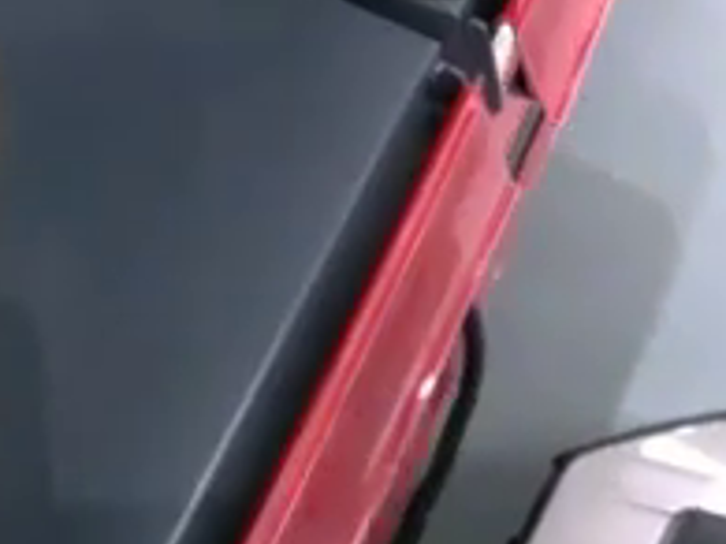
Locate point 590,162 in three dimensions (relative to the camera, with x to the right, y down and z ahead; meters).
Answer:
(0.245, -0.118, 1.324)

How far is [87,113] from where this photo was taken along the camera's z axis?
260 millimetres

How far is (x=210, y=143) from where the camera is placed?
0.852 ft

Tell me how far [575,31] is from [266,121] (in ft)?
0.319

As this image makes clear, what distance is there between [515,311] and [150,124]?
1004mm

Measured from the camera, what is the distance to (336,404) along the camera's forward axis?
246 mm

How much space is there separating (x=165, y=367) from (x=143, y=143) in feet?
0.160

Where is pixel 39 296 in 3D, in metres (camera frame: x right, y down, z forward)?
(-0.063, 0.005, 0.244)

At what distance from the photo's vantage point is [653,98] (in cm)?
136.9

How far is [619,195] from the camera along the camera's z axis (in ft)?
4.307

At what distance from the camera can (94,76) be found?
0.263 meters

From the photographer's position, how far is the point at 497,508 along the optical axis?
45.91 inches

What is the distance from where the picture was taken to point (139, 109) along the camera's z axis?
0.261 meters

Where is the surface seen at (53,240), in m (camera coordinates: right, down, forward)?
(-0.061, -0.006, 0.248)

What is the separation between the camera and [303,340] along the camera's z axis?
247 millimetres

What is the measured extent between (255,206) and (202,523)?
0.209 feet
